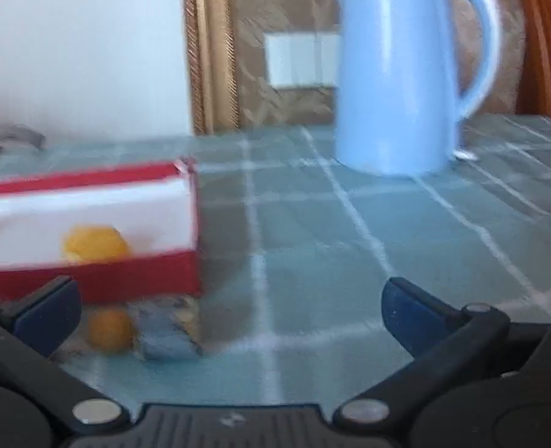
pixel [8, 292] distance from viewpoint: 254 millimetres
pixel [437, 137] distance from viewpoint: 480 millimetres
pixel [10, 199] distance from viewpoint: 411 millimetres
